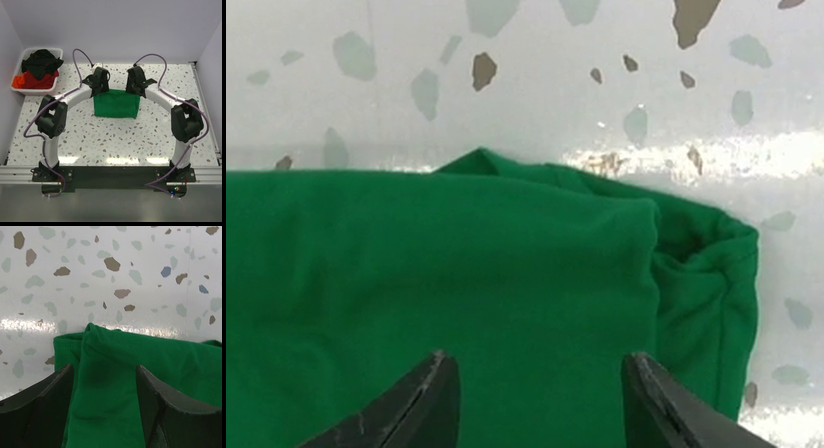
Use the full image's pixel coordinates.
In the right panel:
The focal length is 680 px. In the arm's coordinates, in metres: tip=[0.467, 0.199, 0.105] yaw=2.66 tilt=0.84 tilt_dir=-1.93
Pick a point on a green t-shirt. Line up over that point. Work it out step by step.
Green t-shirt: pixel (238, 294)
Where the gripper would land: (566, 334)
Gap right in the image ≈ -0.104 m
Gap up in the image ≈ 0.012 m
Image right, in the arm's axes = (cos(yaw), sin(yaw)) = (cos(2.66), sin(2.66)) = (-0.886, 0.463)
Image up, in the arm's axes = (-sin(yaw), cos(yaw)) = (-0.463, -0.886)
Move = gap right × image right + gap up × image up = -0.104 × (-0.886, 0.463) + 0.012 × (-0.463, -0.886) = (0.087, -0.059) m
Goal = tip + move = (0.467, 0.199) + (0.087, -0.059) = (0.554, 0.140) m
Distance to move = √(0.087² + (-0.059)²) = 0.105 m
Lined up already (within 0.02 m)? 0.105 ≥ 0.02, so no
